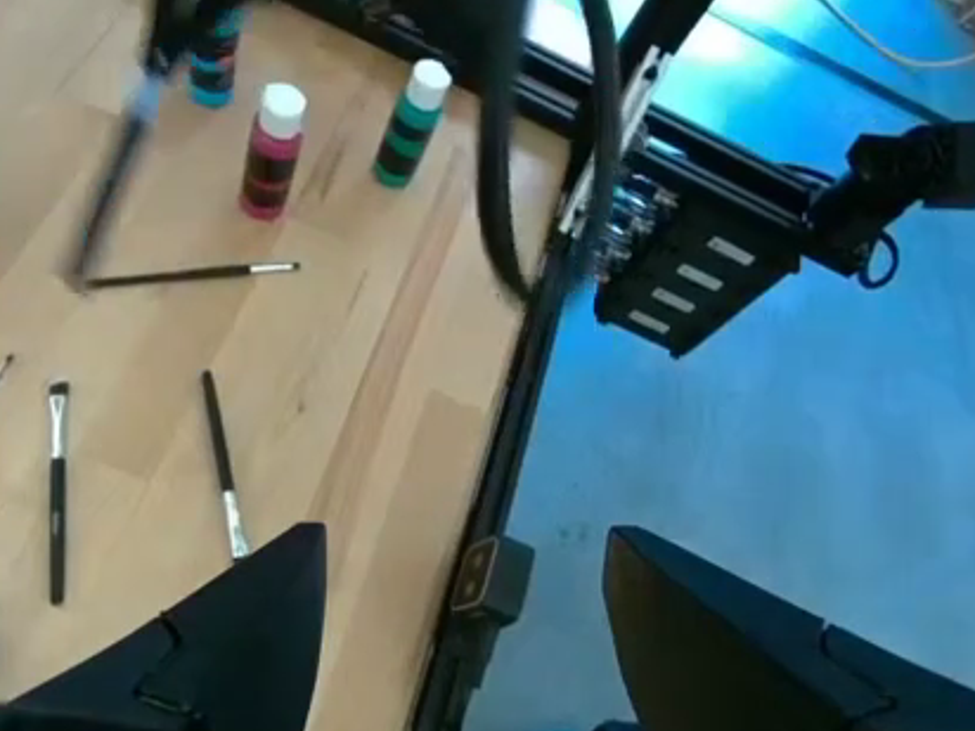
The pink paint bottle at (282, 105) lies to the gripper's left.
To face the pink paint bottle at (282, 105) head-on, the arm should shift in its camera frame up.
The approach depth from the fingertips to the pink paint bottle at (282, 105) is about 16 inches.
